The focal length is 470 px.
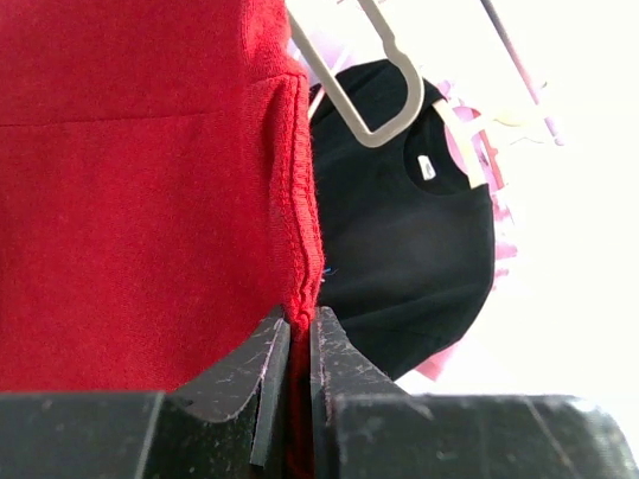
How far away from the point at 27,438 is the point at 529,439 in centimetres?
3.5

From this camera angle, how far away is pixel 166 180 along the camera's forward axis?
16.4 centimetres

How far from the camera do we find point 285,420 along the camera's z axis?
100 millimetres

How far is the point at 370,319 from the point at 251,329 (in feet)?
1.218

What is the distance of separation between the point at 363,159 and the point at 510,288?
24.7cm

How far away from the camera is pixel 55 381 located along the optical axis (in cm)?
16.9

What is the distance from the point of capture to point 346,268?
59.0cm

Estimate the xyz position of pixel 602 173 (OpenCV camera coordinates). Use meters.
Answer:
(0.386, -0.089, 0.631)

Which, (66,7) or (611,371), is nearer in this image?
(66,7)

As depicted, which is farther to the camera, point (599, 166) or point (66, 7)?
point (599, 166)

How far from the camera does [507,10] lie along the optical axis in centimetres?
44.6

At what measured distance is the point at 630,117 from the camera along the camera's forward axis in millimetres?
627

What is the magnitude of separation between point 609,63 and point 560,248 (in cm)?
26.9

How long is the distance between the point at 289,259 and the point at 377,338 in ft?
1.285

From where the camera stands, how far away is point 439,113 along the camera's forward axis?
596 mm

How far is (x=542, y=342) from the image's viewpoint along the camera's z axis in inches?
25.11

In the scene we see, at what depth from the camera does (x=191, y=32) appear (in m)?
0.154

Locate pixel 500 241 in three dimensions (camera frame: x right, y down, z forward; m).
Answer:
(0.214, 0.002, 0.546)

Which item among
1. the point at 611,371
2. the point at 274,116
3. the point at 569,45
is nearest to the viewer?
the point at 274,116

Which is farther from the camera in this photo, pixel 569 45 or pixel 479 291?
pixel 569 45

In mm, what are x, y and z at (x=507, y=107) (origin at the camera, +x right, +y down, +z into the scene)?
(215, -151, 535)

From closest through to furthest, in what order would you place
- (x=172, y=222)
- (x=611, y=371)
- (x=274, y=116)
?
(x=274, y=116) < (x=172, y=222) < (x=611, y=371)

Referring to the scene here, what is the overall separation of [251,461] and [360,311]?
0.478 metres
